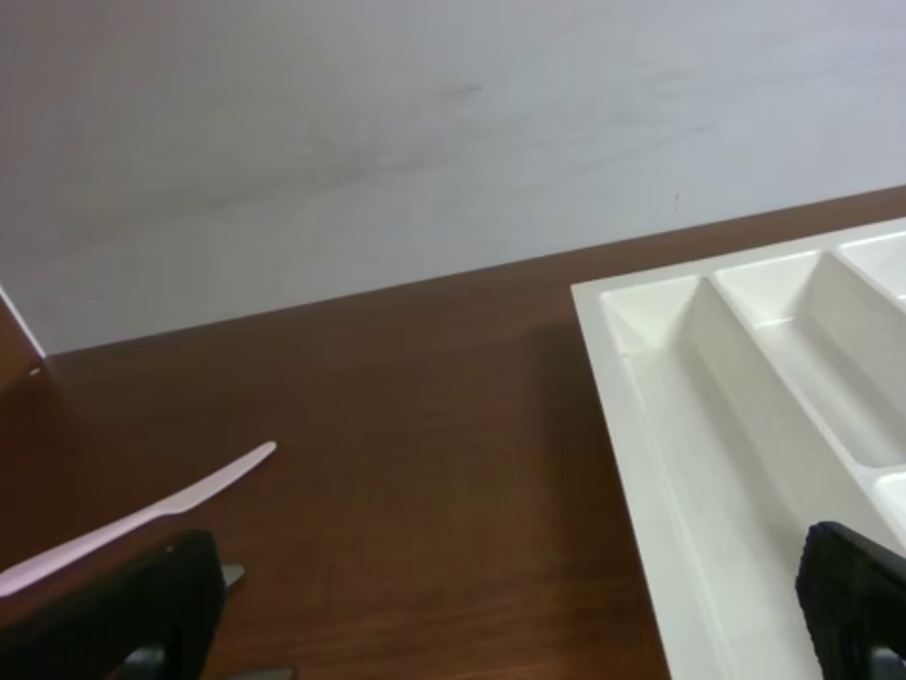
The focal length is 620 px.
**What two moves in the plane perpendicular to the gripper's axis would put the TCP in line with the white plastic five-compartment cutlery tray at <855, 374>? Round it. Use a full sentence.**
Aligning the claw with the white plastic five-compartment cutlery tray at <855, 374> in the end effector's frame takes 0.20 m to the right and 0.11 m down.

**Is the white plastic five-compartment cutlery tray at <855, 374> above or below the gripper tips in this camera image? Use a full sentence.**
In the camera image, the white plastic five-compartment cutlery tray at <855, 374> is above the gripper tips.

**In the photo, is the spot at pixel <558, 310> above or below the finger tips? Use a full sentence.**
In the photo, the spot at pixel <558, 310> is above the finger tips.

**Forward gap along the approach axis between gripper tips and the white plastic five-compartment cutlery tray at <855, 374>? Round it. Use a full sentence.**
Ignoring sideways offset, the white plastic five-compartment cutlery tray at <855, 374> is ahead of the fingertips along the gripper's pointing direction by 0.25 m.

